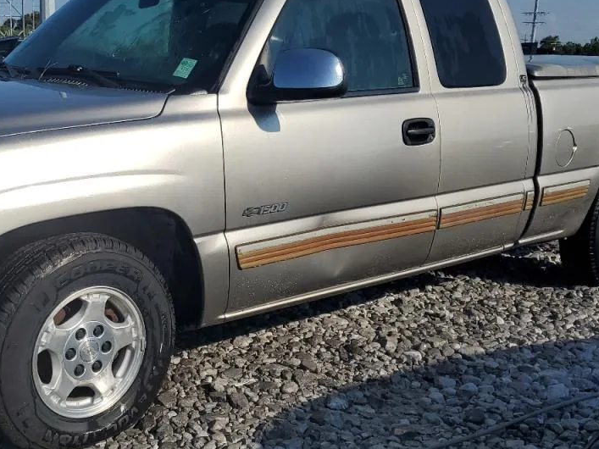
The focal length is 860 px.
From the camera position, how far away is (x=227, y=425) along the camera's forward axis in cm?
360

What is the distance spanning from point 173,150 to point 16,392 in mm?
1063

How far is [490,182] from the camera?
4.67 m

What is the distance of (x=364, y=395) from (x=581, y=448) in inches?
36.8

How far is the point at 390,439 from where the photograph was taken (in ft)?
11.7

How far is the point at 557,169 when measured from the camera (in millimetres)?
5114

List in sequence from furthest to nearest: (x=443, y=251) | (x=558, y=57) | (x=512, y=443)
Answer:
1. (x=558, y=57)
2. (x=443, y=251)
3. (x=512, y=443)

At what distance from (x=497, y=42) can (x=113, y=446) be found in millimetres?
3002

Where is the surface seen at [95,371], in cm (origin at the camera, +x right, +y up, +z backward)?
(-78, -56, -324)

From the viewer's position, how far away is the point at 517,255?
663 centimetres

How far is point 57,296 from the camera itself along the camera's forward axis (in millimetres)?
2975

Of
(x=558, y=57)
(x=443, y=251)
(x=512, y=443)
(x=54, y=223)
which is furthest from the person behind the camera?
(x=558, y=57)

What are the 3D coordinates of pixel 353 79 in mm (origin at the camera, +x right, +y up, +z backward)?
(249, 677, -4062)

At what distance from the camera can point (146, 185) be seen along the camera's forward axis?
10.4 ft

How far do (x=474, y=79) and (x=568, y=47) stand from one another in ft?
129

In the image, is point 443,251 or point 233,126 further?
point 443,251

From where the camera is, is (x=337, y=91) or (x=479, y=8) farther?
(x=479, y=8)

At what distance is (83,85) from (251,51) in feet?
2.42

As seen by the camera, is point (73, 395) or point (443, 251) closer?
point (73, 395)

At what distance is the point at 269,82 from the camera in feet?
11.7

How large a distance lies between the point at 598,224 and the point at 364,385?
7.51ft

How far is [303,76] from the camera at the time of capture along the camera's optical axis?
11.5ft

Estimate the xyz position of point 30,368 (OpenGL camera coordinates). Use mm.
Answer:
(-949, -509, -2972)
